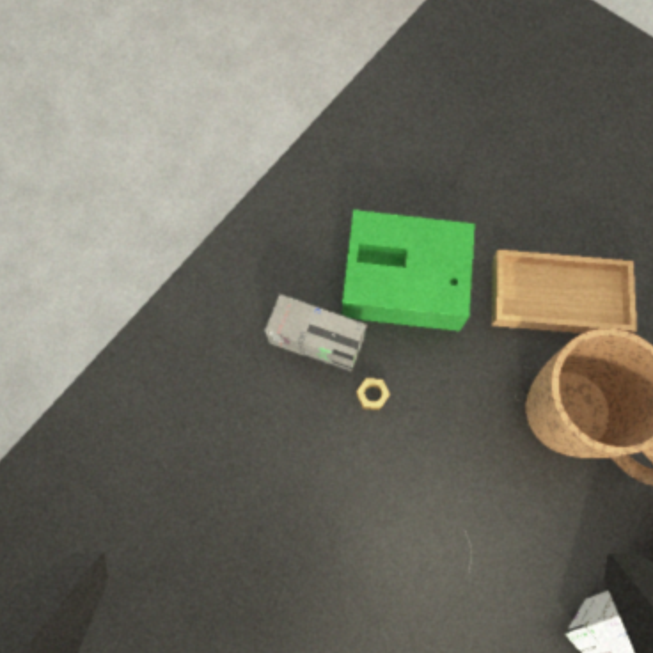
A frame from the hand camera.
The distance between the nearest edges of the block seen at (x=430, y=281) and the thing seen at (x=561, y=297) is 21 mm.
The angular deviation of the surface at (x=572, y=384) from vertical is 89 deg.
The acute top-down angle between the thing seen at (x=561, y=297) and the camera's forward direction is 84 deg.
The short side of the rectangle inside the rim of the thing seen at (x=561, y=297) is 45 mm.
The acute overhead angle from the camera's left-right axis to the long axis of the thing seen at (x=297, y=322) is 20 deg.
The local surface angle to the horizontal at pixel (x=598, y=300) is 0 deg.
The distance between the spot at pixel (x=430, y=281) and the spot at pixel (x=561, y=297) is 105 mm.
